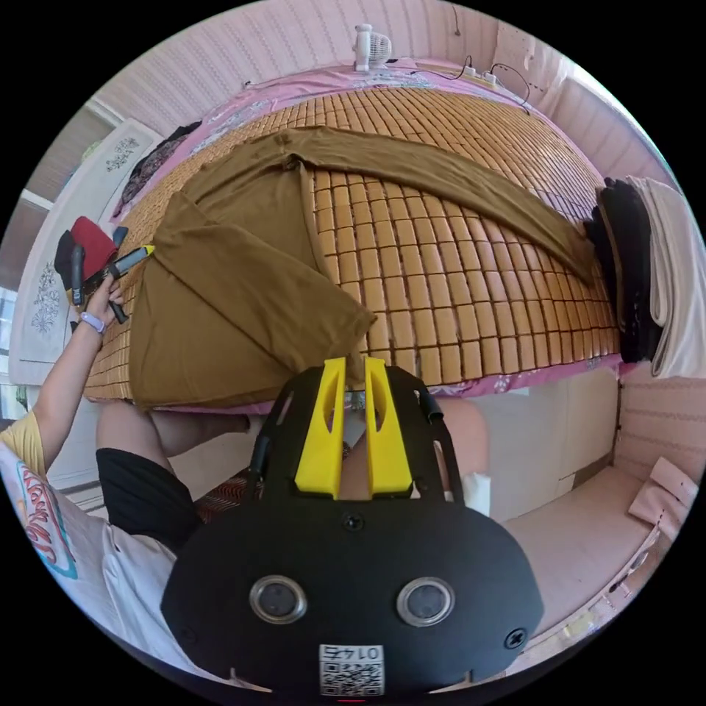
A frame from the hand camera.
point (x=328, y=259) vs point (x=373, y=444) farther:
point (x=328, y=259)
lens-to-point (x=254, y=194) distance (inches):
10
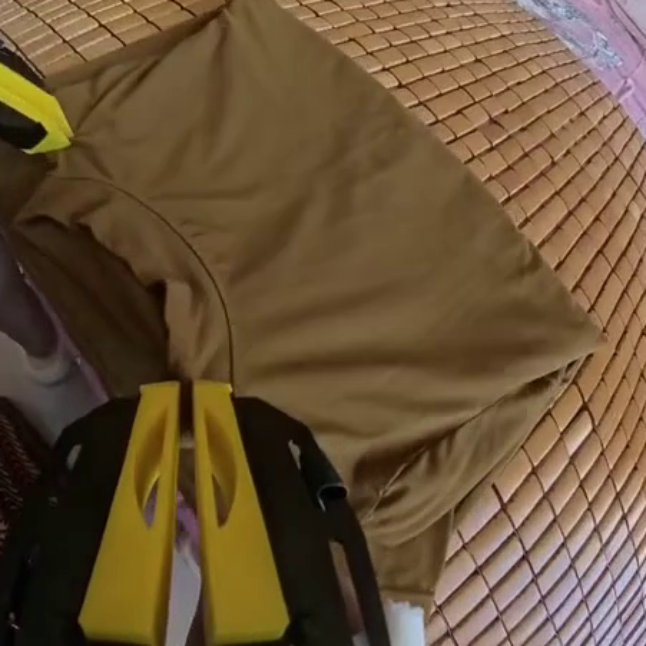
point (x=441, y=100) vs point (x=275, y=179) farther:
point (x=441, y=100)
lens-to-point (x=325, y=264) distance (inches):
10
